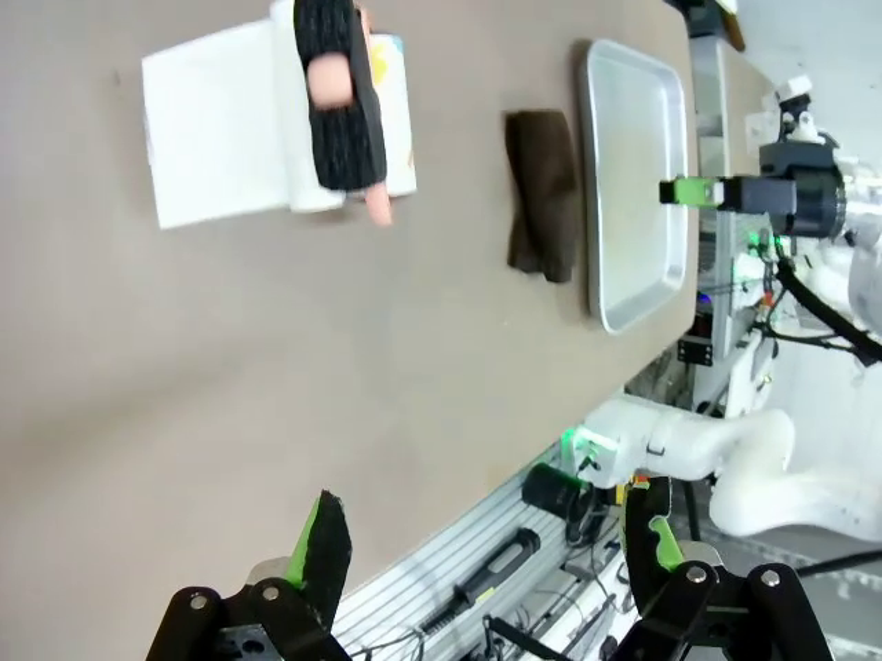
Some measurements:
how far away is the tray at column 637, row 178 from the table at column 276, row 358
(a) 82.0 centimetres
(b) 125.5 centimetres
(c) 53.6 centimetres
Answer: (c)
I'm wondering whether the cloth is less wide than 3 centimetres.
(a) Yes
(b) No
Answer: (b)
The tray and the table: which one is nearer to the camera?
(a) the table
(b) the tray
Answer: (a)
